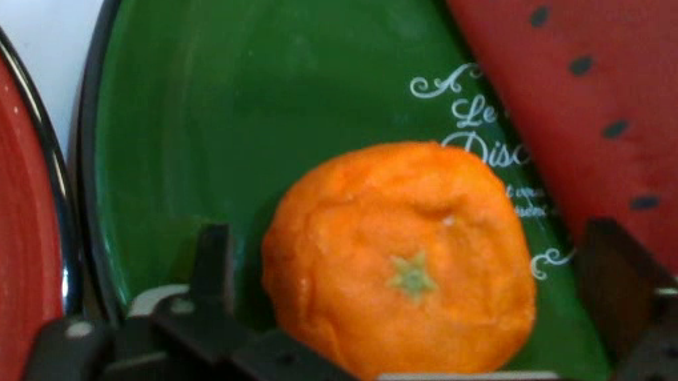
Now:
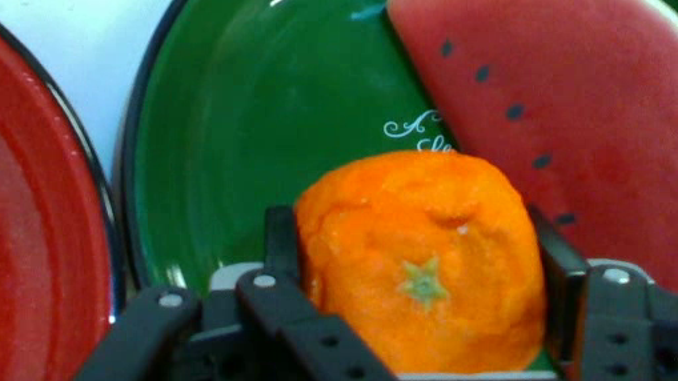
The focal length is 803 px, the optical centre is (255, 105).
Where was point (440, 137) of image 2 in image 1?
[480, 98]
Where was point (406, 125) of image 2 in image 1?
[439, 83]
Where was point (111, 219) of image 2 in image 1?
[63, 194]
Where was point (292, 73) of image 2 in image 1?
[297, 16]
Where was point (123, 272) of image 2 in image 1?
[78, 262]
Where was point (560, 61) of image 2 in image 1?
[640, 1]
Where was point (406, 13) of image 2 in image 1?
out of view
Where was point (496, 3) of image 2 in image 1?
out of view
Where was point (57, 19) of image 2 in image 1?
out of view
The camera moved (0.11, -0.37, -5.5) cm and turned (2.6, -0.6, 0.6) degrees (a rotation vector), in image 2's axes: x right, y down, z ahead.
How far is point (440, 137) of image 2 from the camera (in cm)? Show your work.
In image 1: (480, 98)
Lens distortion: small
With the camera's turn undone = (480, 98) rotated by (-2.6, 0.6, -0.6) degrees = (489, 132)
Parallax in x = 489 − 440 = 49 px
Pixels from centre = 489 − 255 = 234 px
Depth = (focal length × move right − pixels from centre × move ahead) / parallax = (803 × 0.11 − 234 × (-5.5)) / 49 = (88.33 − (-1287)) / 49 = 1375.33 / 49 = 28.1 cm
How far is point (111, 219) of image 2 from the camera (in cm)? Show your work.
In image 1: (63, 194)
Lens distortion: small
With the camera's turn undone = (63, 194) rotated by (-2.6, 0.6, -0.6) degrees = (72, 233)
Parallax in x = 72 − 111 = -39 px
Pixels from centre = 72 − 255 = -183 px
Depth = (focal length × move right − pixels from centre × move ahead) / parallax = (803 × 0.11 − (-183) × (-5.5)) / (-39) = (88.33 − 1006.5) / (-39) = -918.17 / (-39) = 23.5 cm
